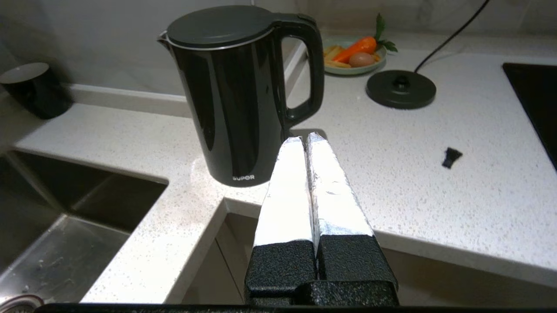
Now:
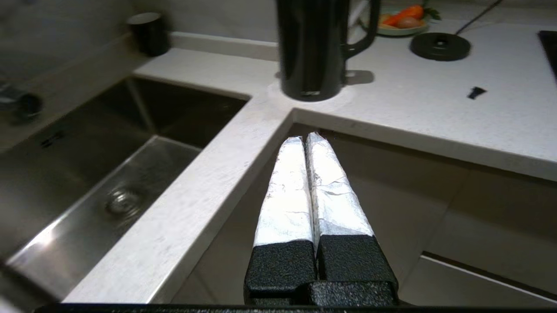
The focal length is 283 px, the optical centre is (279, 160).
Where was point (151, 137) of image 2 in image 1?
[59, 216]
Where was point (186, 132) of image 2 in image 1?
[101, 212]
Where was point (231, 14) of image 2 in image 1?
[140, 65]
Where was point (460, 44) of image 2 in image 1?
[423, 87]
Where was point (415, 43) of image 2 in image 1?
[372, 86]
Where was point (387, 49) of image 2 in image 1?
[339, 94]
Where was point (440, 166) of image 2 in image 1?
[417, 259]
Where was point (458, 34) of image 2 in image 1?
[418, 70]
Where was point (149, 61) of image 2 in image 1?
[40, 127]
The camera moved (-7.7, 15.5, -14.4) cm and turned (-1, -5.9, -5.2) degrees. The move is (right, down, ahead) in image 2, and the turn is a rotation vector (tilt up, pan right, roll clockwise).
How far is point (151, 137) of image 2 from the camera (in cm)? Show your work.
Same point in image 1: (59, 216)
Lens distortion: small
With the camera's turn undone = (59, 216) rotated by (1, 5.9, 5.2) degrees = (99, 190)
Shift in y = 190 - 137 = 53 px
Pixels from centre = 190 - 160 = 30 px
Depth = (focal length * move down - pixels from centre * move ahead) / shift = (283 * 15.5 - 30 * (-14.4)) / 53 = (4386.5 - (-432)) / 53 = 4818.5 / 53 = 90.9 cm
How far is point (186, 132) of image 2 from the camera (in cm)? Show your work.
Same point in image 1: (101, 212)
Lens distortion: small
With the camera's turn undone = (101, 212) rotated by (1, 5.9, 5.2) degrees = (136, 190)
Shift in y = 190 - 132 = 58 px
Pixels from centre = 190 - 160 = 30 px
Depth = (focal length * move down - pixels from centre * move ahead) / shift = (283 * 15.5 - 30 * (-14.4)) / 58 = (4386.5 - (-432)) / 58 = 4818.5 / 58 = 83.1 cm
